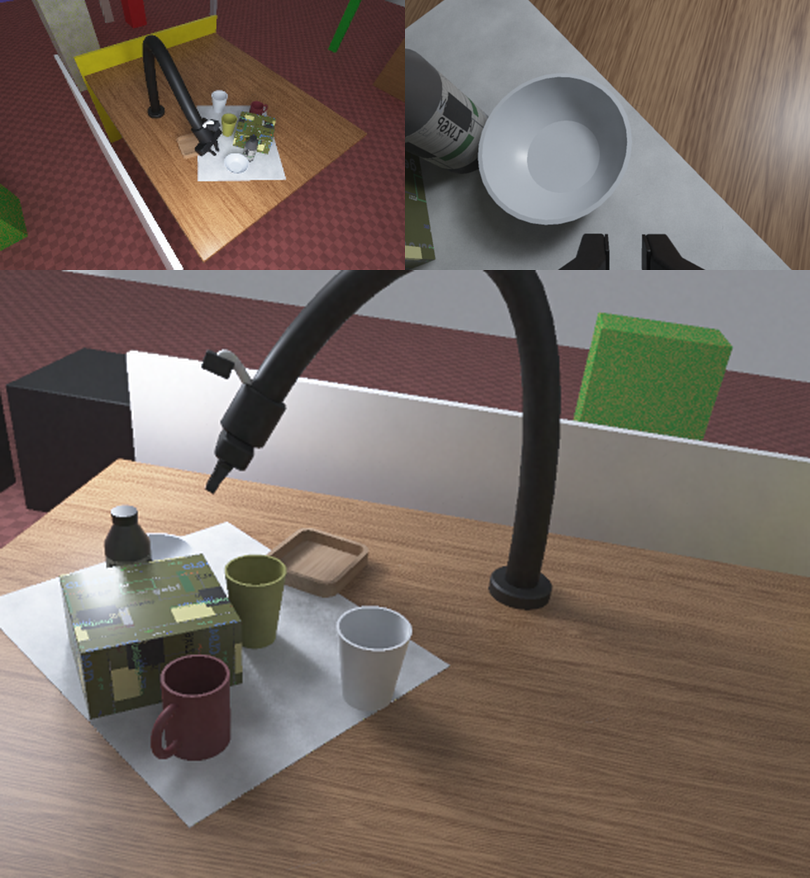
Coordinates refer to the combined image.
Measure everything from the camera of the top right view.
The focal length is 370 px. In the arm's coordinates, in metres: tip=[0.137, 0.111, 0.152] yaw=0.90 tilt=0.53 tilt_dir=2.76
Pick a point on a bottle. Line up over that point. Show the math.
Bottle: at (418, 108)
Spot straight below the gripper: (640, 259)
Gap right in the picture ≈ -0.113 m
Gap up in the picture ≈ 0.076 m
Picture right, in the arm's axes = (cos(yaw), sin(yaw)) = (cos(0.90), sin(0.90)) = (0.622, 0.783)
Picture up, in the arm's axes = (-sin(yaw), cos(yaw)) = (-0.783, 0.622)
Move = gap right × picture right + gap up × picture up = -0.113 × (0.622, 0.783) + 0.076 × (-0.783, 0.622) = (-0.130, -0.041) m
New position = tip + move = (0.137, 0.111) + (-0.130, -0.041) = (0.007, 0.070) m
Length of the move = √((-0.130)² + (-0.041)²) = 0.136 m
Lined up before moving (within 0.02 m)? 0.136 ≥ 0.02, so no
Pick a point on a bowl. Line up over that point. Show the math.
Bowl: at (555, 148)
Spot straight below the gripper: (640, 259)
Gap right in the picture ≈ -0.059 m
Gap up in the picture ≈ 0.078 m
Picture right, in the arm's axes = (cos(yaw), sin(yaw)) = (cos(0.90), sin(0.90)) = (0.622, 0.783)
Picture up, in the arm's axes = (-sin(yaw), cos(yaw)) = (-0.783, 0.622)
Move = gap right × picture right + gap up × picture up = -0.059 × (0.622, 0.783) + 0.078 × (-0.783, 0.622) = (-0.098, 0.002) m
New position = tip + move = (0.137, 0.111) + (-0.098, 0.002) = (0.039, 0.113) m
Length of the move = √((-0.098)² + 0.002²) = 0.098 m
Lined up before moving (within 0.02 m)? 0.098 ≥ 0.02, so no
